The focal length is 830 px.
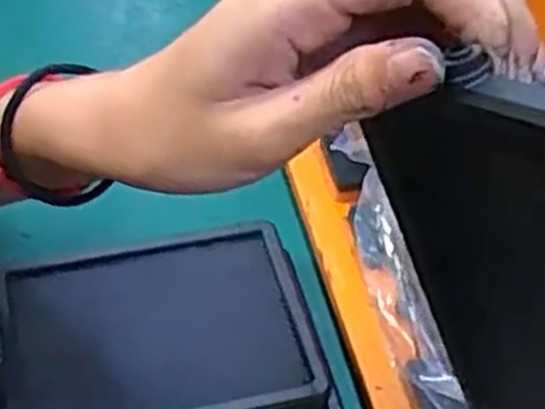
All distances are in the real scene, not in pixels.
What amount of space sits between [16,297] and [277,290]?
14.3cm

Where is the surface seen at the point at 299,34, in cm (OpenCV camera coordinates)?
(0.7, -4.4, 21.8)

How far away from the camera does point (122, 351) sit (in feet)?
1.41

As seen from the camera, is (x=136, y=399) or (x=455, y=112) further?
(x=136, y=399)

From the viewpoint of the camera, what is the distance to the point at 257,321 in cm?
44.9

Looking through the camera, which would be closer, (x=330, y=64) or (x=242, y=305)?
(x=330, y=64)

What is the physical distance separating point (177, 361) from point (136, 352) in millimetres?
22

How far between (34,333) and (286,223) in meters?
0.16

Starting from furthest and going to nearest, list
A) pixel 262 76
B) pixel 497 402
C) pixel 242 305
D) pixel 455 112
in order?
pixel 242 305
pixel 497 402
pixel 262 76
pixel 455 112

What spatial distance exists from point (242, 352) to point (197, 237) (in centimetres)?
8.2

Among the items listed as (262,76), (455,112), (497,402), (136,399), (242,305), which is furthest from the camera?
(242,305)

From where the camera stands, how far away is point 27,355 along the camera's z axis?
0.42m

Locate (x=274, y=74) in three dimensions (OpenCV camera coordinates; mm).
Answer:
(0, -36, 229)

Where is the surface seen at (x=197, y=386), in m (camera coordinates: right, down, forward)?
(-0.039, 0.093, 0.419)

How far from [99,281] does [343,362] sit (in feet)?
0.47

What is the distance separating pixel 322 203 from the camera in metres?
0.52

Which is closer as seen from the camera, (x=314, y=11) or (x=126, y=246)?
(x=314, y=11)

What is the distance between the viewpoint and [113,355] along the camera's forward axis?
0.43 metres

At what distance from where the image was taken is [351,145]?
50.3cm

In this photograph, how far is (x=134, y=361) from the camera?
426mm

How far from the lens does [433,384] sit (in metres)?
0.42

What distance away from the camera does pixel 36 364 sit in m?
0.42
